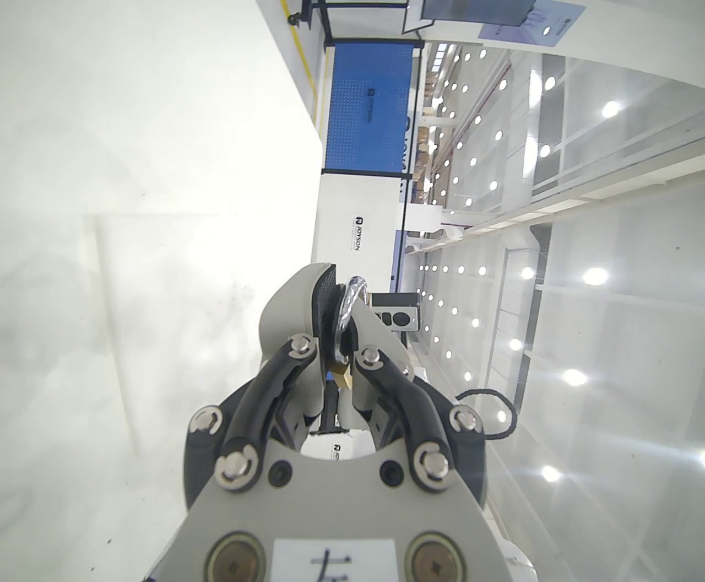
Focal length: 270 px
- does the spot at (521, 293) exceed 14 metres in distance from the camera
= No.
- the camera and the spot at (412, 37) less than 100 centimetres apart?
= No.
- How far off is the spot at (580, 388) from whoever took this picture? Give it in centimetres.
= 510
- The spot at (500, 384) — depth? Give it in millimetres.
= 6814
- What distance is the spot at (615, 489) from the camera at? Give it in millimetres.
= 4214
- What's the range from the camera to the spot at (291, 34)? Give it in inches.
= 79
